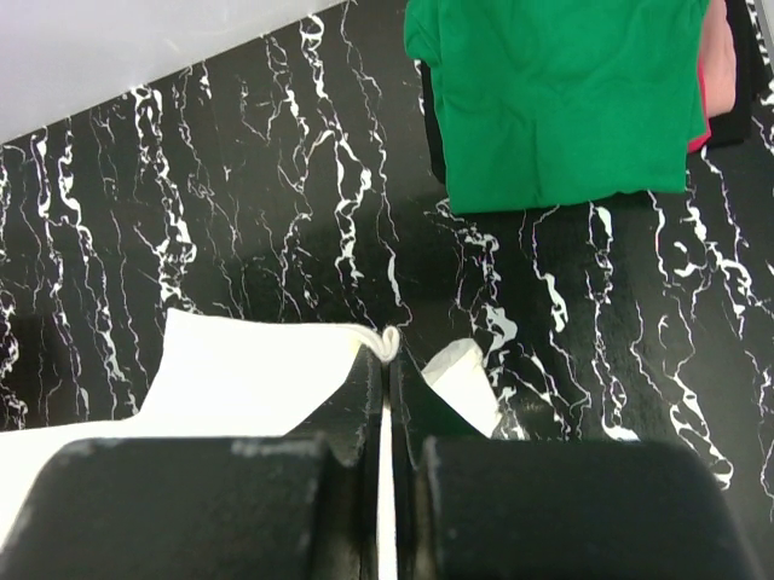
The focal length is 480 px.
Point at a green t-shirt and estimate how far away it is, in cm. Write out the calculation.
Position in the image: (569, 99)
Edges: (435, 106), (700, 106)
Span in the image = 700 − 435 = 265 px
True span ≈ 20.0 cm
Distance = focal length × true span / span in the image = 480 × 20.0 / 265 = 36.2 cm
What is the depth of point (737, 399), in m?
0.39
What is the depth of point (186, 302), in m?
0.53
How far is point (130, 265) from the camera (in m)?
0.55
